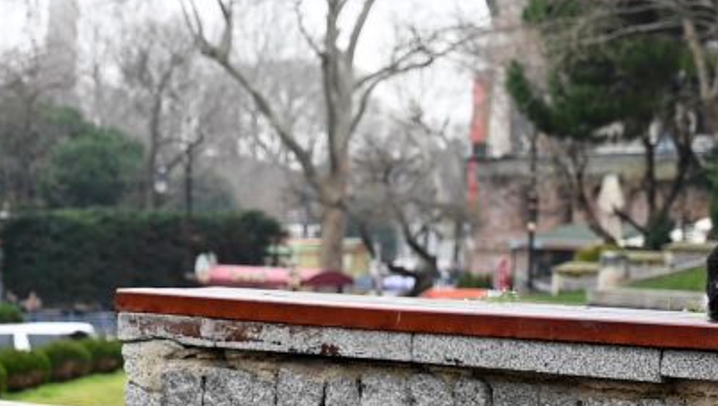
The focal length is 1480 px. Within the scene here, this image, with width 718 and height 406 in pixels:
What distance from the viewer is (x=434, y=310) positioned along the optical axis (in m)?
5.97

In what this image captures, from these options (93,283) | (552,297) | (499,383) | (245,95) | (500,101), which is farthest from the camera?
(245,95)

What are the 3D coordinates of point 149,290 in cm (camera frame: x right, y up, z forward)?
(-96, -40, 670)

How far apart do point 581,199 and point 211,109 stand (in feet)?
81.5

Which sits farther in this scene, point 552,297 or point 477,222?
point 477,222

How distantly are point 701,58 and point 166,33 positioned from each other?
1200 inches

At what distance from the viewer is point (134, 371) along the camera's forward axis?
670 centimetres

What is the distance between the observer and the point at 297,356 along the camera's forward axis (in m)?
6.29

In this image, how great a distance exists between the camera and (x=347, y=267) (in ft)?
219

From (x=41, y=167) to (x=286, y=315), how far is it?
45371 mm

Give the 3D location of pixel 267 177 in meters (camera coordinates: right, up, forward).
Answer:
(-4.95, 1.35, 79.47)

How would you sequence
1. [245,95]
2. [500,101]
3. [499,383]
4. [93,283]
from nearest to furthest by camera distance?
[499,383], [93,283], [500,101], [245,95]

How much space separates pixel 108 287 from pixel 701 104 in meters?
19.8

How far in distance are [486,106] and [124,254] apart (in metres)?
14.5

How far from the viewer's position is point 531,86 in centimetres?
3696

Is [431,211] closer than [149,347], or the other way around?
[149,347]

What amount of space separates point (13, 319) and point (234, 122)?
36445mm

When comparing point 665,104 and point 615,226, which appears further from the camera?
point 615,226

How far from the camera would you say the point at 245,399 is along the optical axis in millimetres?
6390

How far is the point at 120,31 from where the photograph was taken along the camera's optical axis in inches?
2305

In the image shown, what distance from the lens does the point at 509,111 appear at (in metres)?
54.9

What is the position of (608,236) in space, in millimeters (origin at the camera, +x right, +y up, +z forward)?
(6689, -914, 39792)

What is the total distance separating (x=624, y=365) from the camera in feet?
17.7
